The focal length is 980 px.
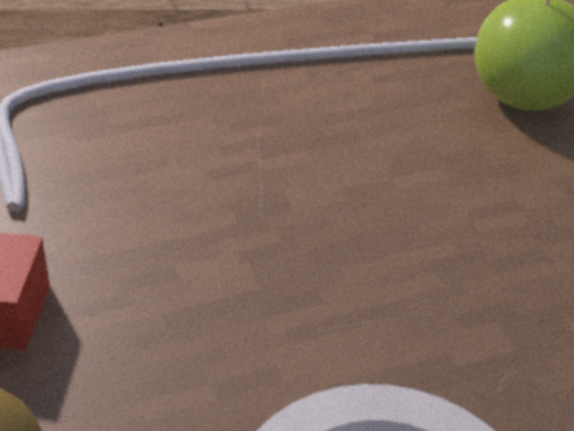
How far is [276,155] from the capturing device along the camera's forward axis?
0.53 meters

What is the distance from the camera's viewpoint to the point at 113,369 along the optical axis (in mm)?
416

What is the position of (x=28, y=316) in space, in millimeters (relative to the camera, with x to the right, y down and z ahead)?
(-110, 43, 420)

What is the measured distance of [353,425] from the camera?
0.35 metres

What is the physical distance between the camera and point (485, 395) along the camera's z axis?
41.6 centimetres

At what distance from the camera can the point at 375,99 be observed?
22.47 inches

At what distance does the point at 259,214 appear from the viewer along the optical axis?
49.2cm

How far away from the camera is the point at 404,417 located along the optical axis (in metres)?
0.35

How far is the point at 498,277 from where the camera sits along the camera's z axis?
468mm

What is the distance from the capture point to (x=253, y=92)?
0.57 meters
